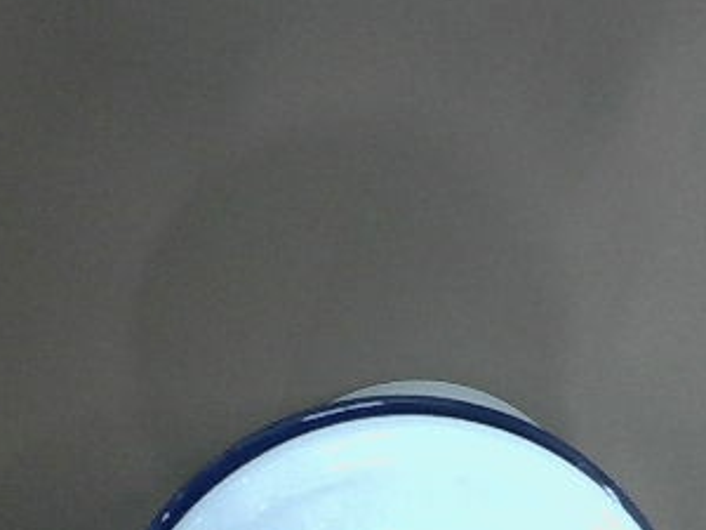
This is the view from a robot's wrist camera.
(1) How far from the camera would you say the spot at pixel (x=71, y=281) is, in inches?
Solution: 12.0 inches, roughly.
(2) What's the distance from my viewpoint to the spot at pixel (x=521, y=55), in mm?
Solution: The spot at pixel (x=521, y=55) sits about 295 millimeters away.
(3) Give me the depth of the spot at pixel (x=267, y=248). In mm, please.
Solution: 300 millimeters.
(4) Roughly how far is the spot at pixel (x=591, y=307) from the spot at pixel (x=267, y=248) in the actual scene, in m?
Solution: Close to 0.089 meters.
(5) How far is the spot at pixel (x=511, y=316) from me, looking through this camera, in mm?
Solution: Somewhere near 294 millimeters.
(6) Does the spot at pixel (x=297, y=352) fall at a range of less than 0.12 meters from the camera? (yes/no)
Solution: No
